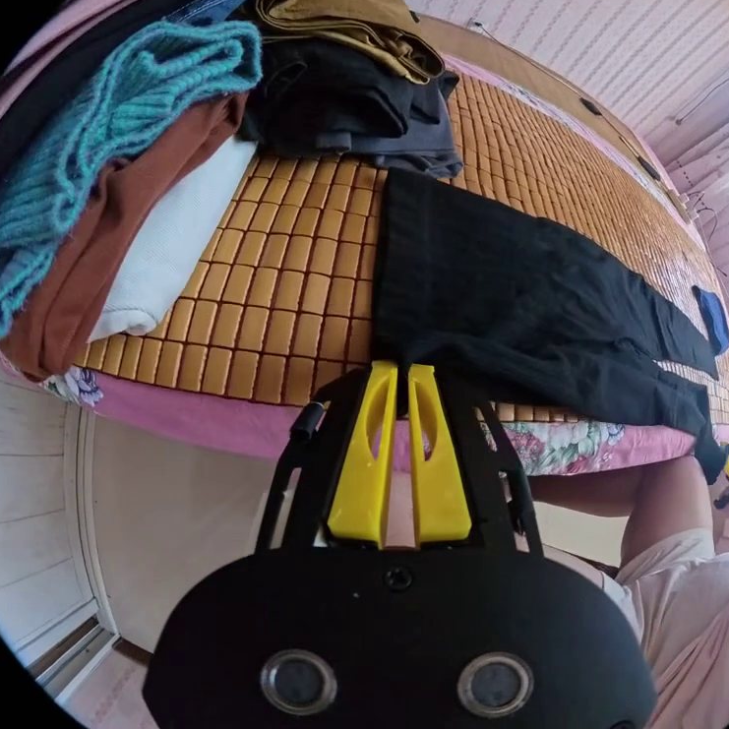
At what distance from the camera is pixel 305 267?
0.274m

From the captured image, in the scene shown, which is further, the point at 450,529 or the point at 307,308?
the point at 307,308

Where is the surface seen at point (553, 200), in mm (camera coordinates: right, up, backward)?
(341, 311, -379)

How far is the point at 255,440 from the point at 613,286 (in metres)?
0.566

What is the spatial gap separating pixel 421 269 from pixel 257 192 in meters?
0.221

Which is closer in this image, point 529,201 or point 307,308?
point 307,308

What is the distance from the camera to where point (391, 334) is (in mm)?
260

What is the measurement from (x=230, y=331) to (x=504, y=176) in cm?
47.9

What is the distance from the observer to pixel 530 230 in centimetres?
31.6

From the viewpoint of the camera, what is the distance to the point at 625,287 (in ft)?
1.116

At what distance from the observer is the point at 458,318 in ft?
0.902

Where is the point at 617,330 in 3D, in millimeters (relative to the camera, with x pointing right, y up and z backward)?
(385, 53, -306)

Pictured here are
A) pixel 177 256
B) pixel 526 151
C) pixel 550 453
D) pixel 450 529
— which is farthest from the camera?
pixel 526 151

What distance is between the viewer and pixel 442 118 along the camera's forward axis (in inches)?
11.35

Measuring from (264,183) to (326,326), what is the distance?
0.208m

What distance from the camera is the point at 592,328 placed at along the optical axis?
29.4 cm

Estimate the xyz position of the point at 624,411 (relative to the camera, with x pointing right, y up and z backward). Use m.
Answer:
(0.372, -0.072, -0.280)

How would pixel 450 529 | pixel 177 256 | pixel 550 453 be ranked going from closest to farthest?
pixel 450 529
pixel 177 256
pixel 550 453

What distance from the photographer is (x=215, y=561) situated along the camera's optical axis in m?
0.689

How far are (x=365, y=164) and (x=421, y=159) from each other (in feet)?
0.253

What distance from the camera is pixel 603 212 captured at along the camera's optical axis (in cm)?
42.2

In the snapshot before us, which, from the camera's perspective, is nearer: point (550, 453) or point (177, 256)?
point (177, 256)

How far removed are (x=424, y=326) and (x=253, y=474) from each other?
0.725m
